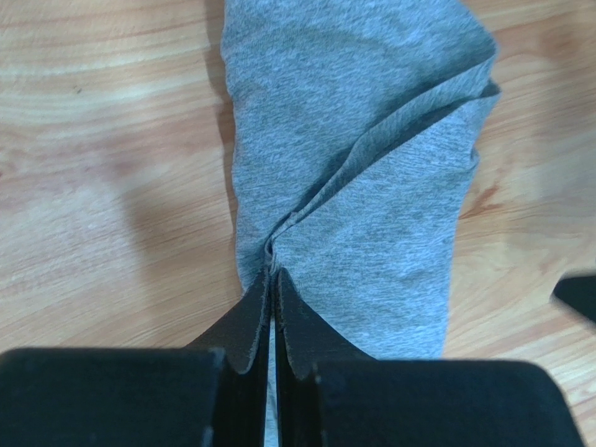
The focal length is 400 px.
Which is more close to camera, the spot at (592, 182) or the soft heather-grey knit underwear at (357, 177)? soft heather-grey knit underwear at (357, 177)
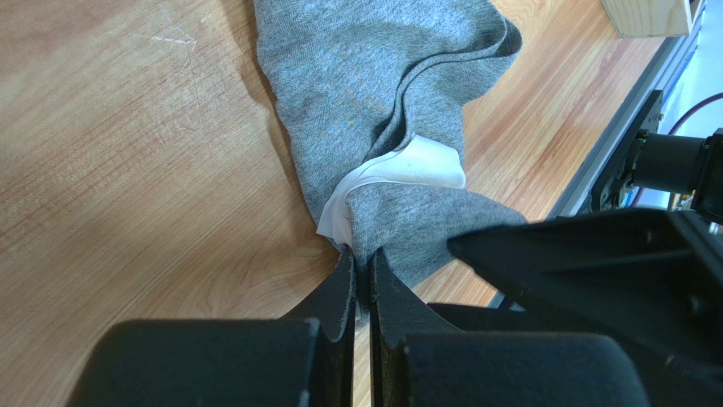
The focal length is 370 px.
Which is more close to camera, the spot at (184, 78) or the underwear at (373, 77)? spot at (184, 78)
